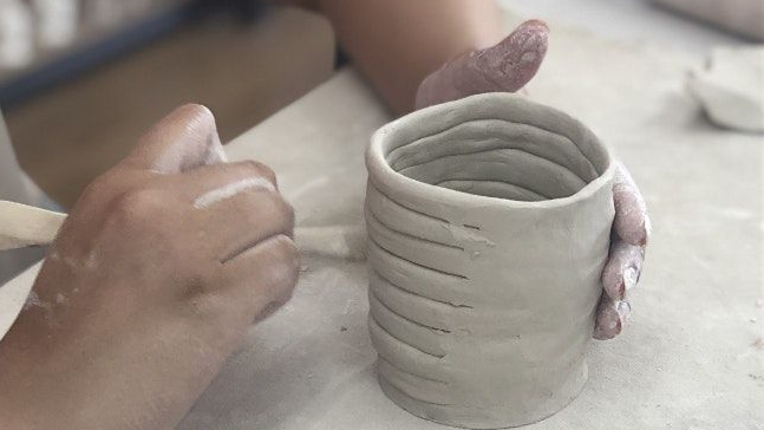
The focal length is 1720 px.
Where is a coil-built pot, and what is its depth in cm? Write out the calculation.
Position in the image: (487, 259)
Opposite edges: (475, 427), (496, 93)
Apparent span = √((496 - 475)² + (427 - 93)²) = 335 px
True span ≈ 11.4 cm
Depth = focal length · true span / apparent span = 1720 · 11.4 / 335 = 58.5 cm
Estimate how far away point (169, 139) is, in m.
0.59
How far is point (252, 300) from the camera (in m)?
0.58
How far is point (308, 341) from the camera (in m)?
0.65
